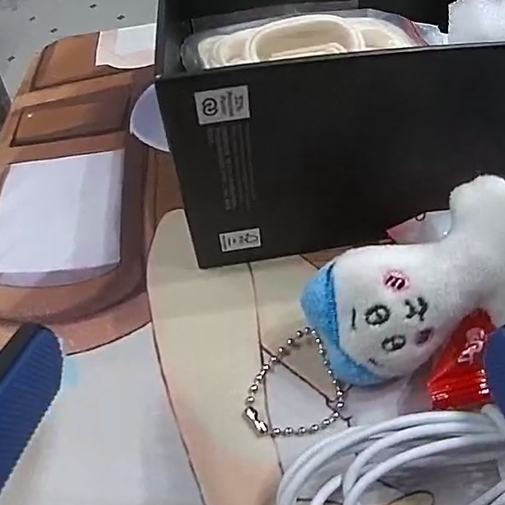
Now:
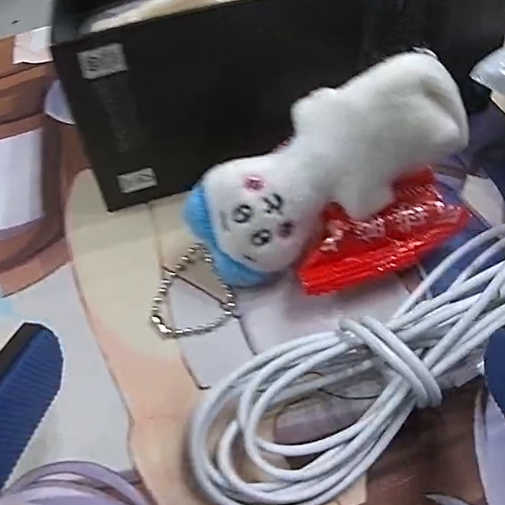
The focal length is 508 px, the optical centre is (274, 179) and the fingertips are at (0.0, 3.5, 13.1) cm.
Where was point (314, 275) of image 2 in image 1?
[445, 387]
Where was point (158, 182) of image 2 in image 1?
[264, 243]
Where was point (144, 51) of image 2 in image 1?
[269, 95]
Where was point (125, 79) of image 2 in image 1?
[244, 127]
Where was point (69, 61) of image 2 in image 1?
[181, 98]
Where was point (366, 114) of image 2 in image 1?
out of view
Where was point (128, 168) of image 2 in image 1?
[232, 227]
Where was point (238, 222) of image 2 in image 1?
[370, 323]
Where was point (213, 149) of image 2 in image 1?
[329, 213]
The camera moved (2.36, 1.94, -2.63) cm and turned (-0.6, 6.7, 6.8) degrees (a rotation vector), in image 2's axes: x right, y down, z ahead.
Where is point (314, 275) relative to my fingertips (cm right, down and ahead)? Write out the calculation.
Match in image 1: (445, 387)
Lens distortion: too large to triangulate
Depth by eye ≈ 14.9 cm
Right of the camera = (x − centre x) × depth ÷ focal length = (314 − 274) × 14.9 ÷ 508 = 1.2 cm
Down from the camera = (y − centre y) × depth ÷ focal length = (275 − 179) × 14.9 ÷ 508 = 2.8 cm
Offset = (right, down, depth) − fingertips = (1.2, 2.8, 14.9) − (0.0, 3.5, 13.1) = (1.2, -0.7, 1.8) cm
Between the fingers? no
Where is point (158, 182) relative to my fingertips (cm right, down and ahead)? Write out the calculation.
Match in image 1: (264, 243)
Lens distortion: small
With the camera's turn undone = (264, 243) rotated by (0.6, -6.7, -6.8) degrees = (212, 242)
Parallax in y = 242 − 182 = 60 px
Pixels from centre = 242 − 179 = 63 px
Depth = (focal length × move down − pixels from centre × move ahead) ÷ parallax = (508 × 1.94 − 63 × (-2.63)) ÷ 60 = (985.52 − (-165.69)) ÷ 60 = 1151.21 ÷ 60 = 19.2 cm
Right of the camera = (x − centre x) × depth ÷ focal length = (158 − 274) × 19.2 ÷ 508 = -4.4 cm
Down from the camera = (y − centre y) × depth ÷ focal length = (182 − 179) × 19.2 ÷ 508 = 0.1 cm
Offset = (right, down, depth) − fingertips = (-4.4, 0.1, 19.2) − (0.0, 3.5, 13.1) = (-4.4, -3.4, 6.1) cm
Between the fingers? no
